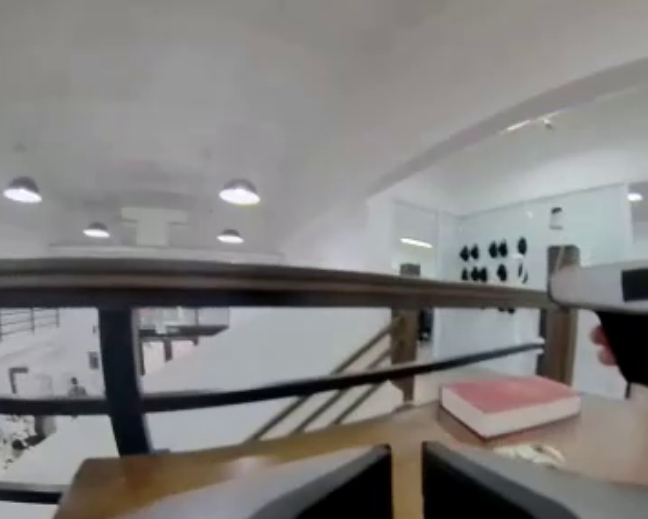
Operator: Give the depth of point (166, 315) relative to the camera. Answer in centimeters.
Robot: It's 603.9 cm away.
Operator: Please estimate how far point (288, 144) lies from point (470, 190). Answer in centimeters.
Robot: Estimated: 293.1 cm.
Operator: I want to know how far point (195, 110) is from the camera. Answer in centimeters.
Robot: Point (195, 110) sits about 353.6 cm away.
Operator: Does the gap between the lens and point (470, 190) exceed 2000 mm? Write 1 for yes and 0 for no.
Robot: 1
